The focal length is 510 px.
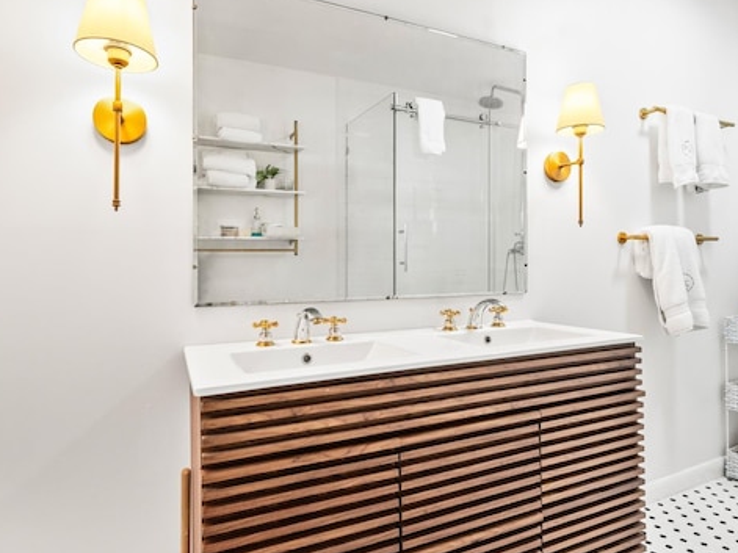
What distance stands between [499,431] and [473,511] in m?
0.22

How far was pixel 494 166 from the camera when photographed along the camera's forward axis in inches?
81.5

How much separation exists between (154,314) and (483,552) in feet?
3.78

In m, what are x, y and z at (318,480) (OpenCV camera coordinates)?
(-0.11, 0.46, 1.15)

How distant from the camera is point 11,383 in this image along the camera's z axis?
138cm

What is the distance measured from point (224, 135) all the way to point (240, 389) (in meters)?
0.86

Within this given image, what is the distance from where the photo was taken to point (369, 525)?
120 cm

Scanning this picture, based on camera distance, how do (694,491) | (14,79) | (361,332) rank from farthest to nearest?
(694,491), (361,332), (14,79)

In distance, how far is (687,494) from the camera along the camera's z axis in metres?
2.55

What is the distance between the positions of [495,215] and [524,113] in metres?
0.45

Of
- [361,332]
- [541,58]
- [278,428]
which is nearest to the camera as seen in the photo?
[278,428]

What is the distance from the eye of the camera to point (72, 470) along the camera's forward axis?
4.68 feet

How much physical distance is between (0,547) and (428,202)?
1.66 meters

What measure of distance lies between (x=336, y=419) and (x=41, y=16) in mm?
1320

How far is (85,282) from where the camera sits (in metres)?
1.44

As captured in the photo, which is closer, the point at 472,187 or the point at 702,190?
the point at 472,187

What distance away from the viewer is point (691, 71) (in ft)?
8.80

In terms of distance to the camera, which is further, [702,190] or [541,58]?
[702,190]

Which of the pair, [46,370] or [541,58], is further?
[541,58]

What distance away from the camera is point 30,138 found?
139 centimetres

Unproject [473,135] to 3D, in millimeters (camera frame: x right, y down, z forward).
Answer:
(418, -558, 2024)

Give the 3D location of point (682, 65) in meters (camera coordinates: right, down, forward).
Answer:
(1.64, -1.10, 2.65)

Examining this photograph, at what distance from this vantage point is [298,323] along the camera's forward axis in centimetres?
160
